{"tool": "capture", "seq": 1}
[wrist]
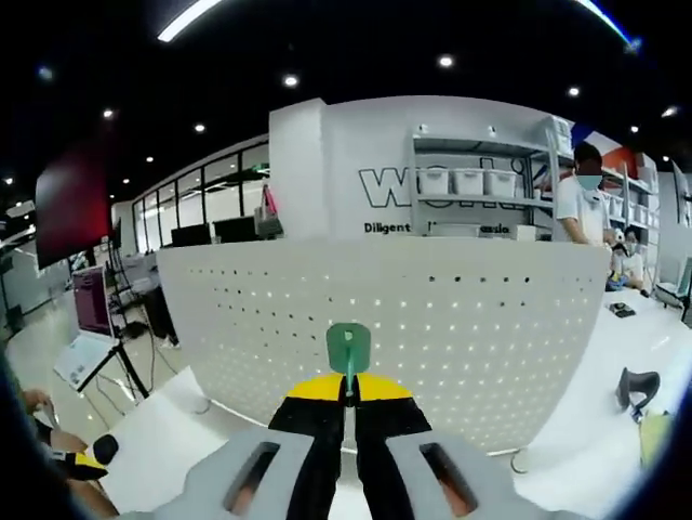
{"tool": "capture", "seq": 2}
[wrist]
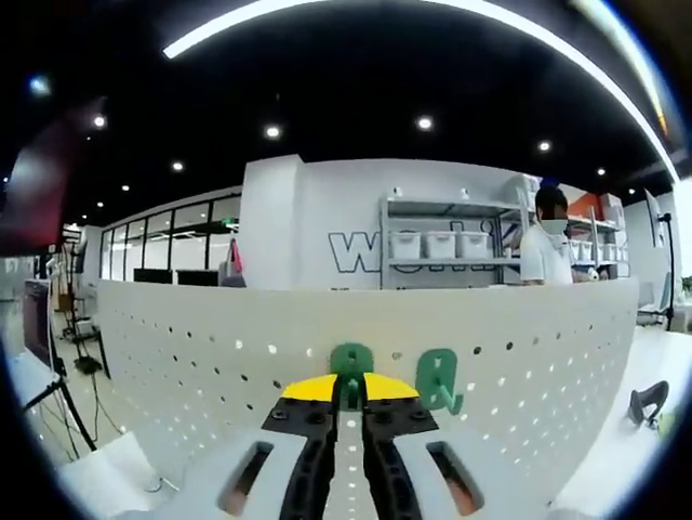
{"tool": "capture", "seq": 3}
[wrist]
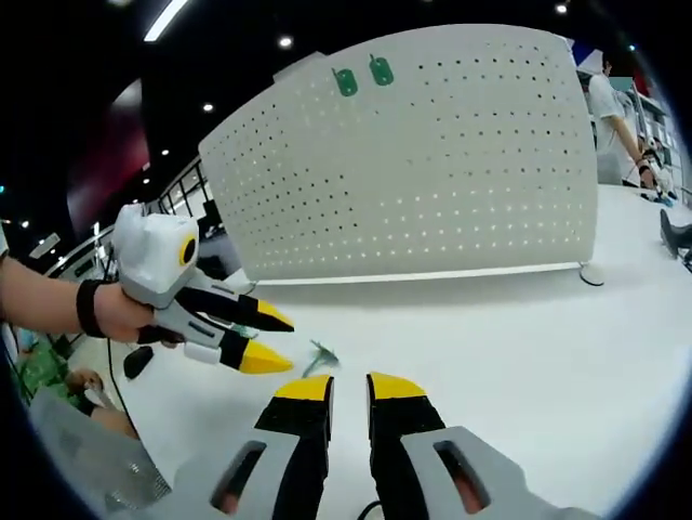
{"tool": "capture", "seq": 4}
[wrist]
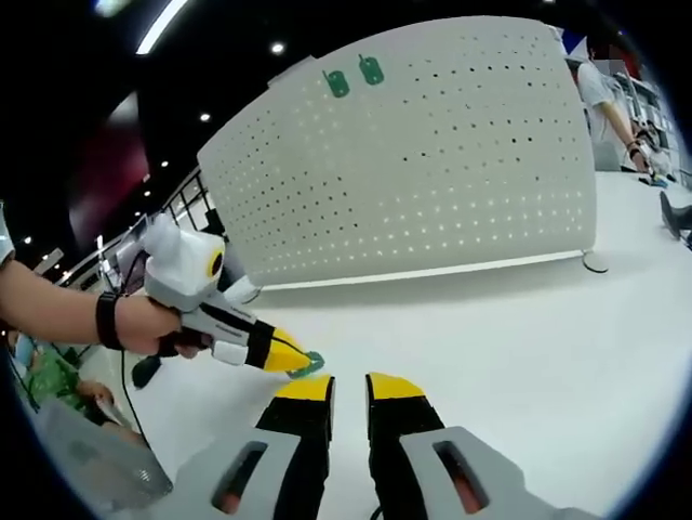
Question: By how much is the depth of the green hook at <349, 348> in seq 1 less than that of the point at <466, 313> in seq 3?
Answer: 0.13 m

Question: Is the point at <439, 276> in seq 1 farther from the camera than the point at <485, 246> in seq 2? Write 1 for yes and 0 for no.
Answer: 0

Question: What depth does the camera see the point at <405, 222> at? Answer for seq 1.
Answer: 2.50 m

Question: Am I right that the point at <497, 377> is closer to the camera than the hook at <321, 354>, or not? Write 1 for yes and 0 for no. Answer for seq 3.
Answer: 1

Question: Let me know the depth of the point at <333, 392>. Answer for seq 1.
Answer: 0.08 m

